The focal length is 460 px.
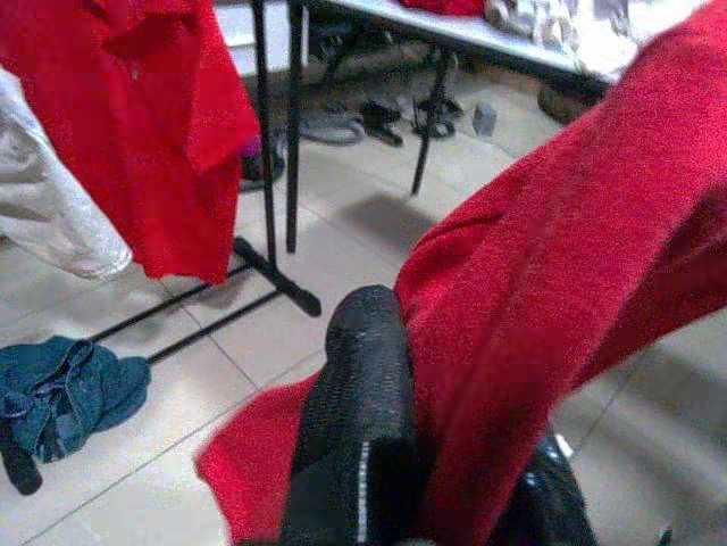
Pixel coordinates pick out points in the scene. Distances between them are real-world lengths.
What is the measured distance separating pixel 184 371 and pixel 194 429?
0.152m

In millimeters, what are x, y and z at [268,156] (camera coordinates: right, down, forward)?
(-219, -259, 1044)

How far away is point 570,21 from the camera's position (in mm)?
681

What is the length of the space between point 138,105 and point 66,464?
0.671 meters

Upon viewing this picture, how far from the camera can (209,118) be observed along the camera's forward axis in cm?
76.3

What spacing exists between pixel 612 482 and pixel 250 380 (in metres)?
0.784

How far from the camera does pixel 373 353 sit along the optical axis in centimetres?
6.3

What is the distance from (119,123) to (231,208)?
0.235 meters

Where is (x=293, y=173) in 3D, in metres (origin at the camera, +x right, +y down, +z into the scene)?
(-0.185, -0.251, 1.188)

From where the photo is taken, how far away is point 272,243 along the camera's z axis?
1205 mm

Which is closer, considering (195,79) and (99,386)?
(195,79)

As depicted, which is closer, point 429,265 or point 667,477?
point 429,265

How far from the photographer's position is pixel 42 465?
0.855 metres

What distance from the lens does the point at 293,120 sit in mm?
1097

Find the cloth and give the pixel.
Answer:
[544,283]

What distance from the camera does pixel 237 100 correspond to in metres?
0.776

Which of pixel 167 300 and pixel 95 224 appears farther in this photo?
pixel 167 300

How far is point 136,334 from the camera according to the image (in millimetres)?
1097
